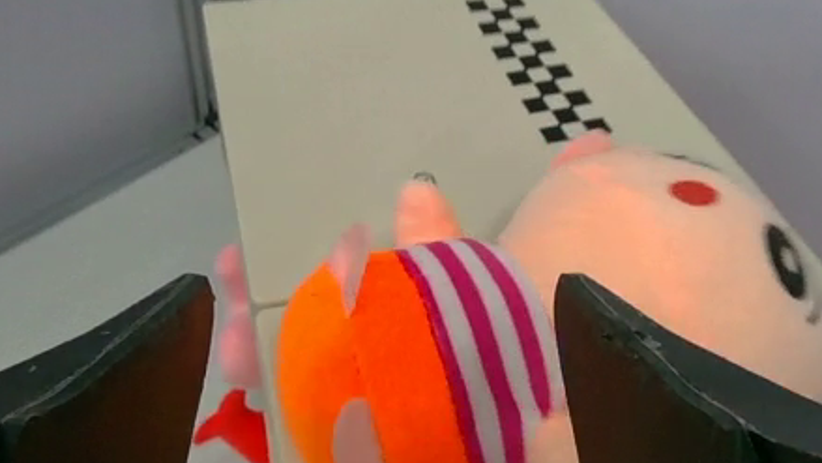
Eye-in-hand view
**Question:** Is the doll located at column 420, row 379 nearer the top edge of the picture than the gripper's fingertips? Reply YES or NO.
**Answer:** NO.

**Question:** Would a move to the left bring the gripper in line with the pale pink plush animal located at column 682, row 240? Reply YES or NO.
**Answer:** NO.

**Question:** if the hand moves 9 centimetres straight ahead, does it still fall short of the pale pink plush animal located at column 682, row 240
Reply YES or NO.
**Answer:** NO.

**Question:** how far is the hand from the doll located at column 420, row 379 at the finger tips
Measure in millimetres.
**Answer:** 45 millimetres.

